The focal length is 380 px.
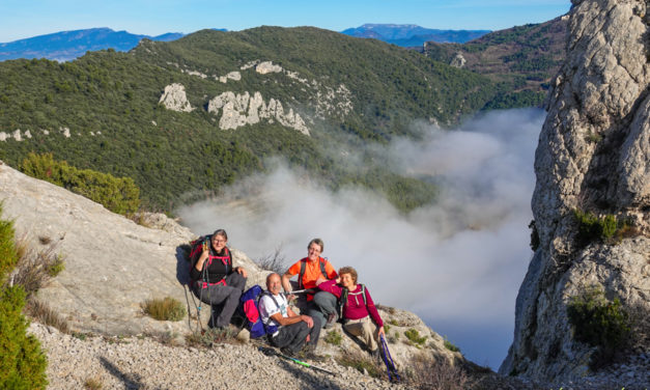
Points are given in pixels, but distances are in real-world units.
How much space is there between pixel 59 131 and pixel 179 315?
141ft

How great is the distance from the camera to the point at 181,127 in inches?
2411

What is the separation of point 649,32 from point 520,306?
32.6 feet

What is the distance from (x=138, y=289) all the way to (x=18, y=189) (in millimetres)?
3169

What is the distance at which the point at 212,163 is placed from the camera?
2372 inches

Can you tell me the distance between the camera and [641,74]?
36.2ft

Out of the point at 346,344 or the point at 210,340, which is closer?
the point at 210,340

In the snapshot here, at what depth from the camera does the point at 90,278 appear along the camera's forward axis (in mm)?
6445

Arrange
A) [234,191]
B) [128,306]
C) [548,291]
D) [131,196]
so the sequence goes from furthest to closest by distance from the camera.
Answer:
[234,191], [131,196], [548,291], [128,306]

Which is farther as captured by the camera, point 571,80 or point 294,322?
point 571,80

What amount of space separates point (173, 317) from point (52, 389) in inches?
89.3

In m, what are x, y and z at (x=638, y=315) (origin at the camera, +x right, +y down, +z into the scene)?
(6.96, 2.68, 8.37)

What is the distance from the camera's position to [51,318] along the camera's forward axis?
525cm

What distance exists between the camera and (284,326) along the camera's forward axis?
644cm

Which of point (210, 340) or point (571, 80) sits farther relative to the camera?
point (571, 80)

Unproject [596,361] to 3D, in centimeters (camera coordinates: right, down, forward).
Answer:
(589, 361, 816)

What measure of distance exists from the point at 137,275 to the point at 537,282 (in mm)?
12019

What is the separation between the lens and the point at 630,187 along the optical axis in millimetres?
10156

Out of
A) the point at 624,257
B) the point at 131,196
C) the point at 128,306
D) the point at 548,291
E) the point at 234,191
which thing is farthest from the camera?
the point at 234,191

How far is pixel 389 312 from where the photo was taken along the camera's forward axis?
9891mm

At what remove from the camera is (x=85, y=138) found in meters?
42.3

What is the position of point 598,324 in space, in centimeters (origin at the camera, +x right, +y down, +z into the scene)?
(623, 294, 856)

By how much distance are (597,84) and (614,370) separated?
8.30m
